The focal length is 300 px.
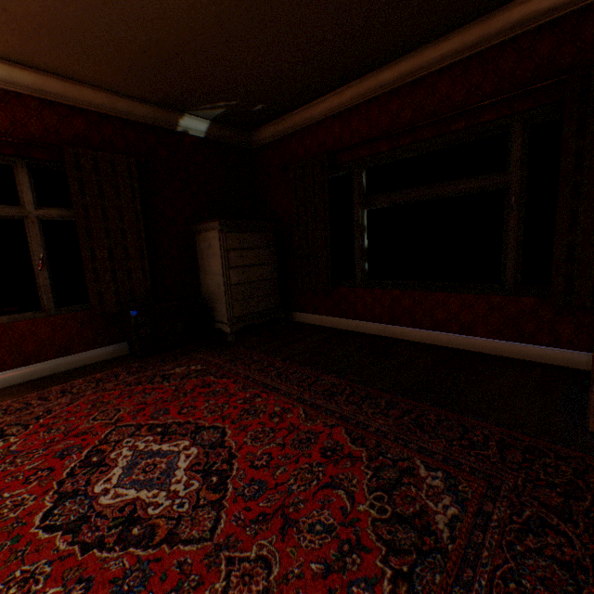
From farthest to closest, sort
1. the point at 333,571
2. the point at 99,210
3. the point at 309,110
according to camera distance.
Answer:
the point at 309,110 → the point at 99,210 → the point at 333,571

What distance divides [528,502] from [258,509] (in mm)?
1255

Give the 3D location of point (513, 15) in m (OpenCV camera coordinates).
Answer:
(1.88, -2.44, 2.57)

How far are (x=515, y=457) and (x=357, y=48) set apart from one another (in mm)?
3733

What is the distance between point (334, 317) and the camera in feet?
14.9

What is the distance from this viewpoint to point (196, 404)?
2.44 meters

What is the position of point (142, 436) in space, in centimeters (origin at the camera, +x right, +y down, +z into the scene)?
(-105, 95, 203)

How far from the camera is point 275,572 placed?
3.67 ft

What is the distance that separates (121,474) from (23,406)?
65.0 inches

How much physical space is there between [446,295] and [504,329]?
639 mm

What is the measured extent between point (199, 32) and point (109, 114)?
1.68 m

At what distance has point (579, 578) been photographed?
40.8 inches

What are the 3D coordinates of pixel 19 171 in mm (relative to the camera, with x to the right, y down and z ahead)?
(-2960, -1339, 3162)

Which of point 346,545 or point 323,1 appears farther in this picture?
point 323,1

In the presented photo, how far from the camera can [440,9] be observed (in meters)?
2.58

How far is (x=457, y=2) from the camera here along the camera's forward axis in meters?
2.51

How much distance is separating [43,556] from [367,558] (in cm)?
133

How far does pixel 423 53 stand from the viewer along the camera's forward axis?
3.06 metres

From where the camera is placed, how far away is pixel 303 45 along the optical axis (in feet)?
9.64

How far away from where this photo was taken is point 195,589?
3.56ft

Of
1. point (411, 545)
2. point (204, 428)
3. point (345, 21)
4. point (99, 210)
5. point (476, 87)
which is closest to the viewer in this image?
point (411, 545)

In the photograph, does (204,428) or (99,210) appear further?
(99,210)

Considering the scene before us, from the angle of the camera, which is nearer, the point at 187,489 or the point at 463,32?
the point at 187,489
